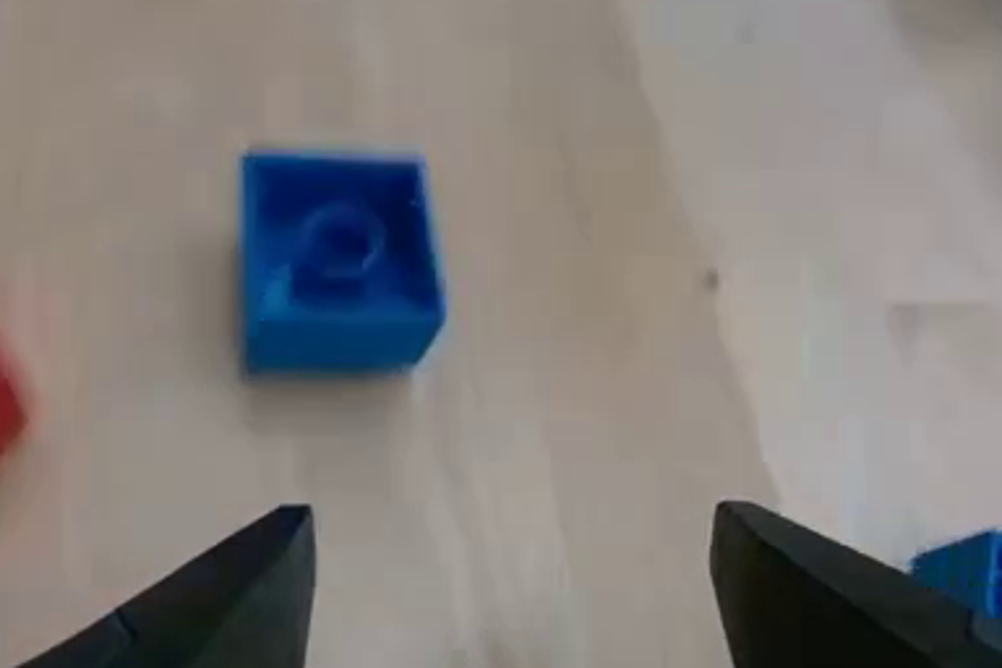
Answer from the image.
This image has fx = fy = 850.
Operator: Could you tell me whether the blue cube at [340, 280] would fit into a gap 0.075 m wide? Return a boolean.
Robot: true
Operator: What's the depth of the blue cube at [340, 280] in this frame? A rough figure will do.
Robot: 0.14 m
